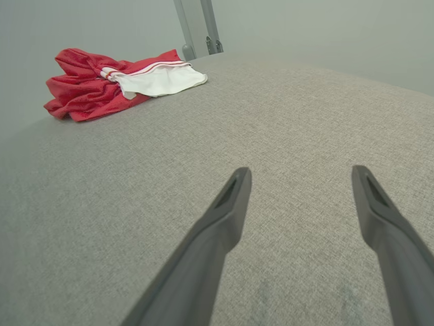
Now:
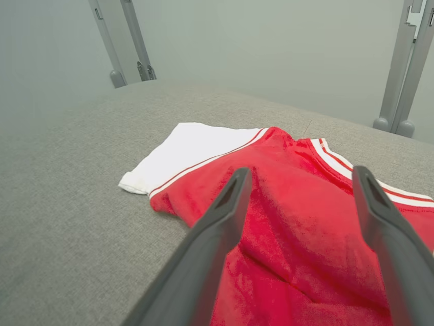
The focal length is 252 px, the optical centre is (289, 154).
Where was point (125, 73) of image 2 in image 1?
[195, 48]
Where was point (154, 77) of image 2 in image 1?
[222, 51]
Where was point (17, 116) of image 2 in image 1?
hidden
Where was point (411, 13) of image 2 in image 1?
out of view
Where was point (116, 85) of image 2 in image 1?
[188, 58]
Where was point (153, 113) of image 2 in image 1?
[239, 82]
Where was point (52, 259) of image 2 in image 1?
[158, 227]
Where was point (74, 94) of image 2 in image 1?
hidden
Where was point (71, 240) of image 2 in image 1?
[176, 208]
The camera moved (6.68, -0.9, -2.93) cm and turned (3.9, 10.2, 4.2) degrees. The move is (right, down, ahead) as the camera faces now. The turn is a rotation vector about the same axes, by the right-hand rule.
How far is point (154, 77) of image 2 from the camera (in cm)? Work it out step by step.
Match in image 1: (222, 51)
Lens distortion: small
With the camera's turn undone = (222, 51) rotated by (-3.9, -10.2, -4.2) degrees = (166, 71)
Shift in x = 166 − 154 = 12 px
Pixels from centre = 166 − 289 = -123 px
Depth = (focal length × move right − pixels from centre × move ahead) / shift = (252 × 6.68 − (-123) × (-2.93)) / 12 = (1683.36 − 360.39) / 12 = 1322.97 / 12 = 110.2 cm
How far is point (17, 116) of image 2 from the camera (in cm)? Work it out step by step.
Match in image 1: hidden, so can't triangulate
Estimated depth ≈ 75.1 cm
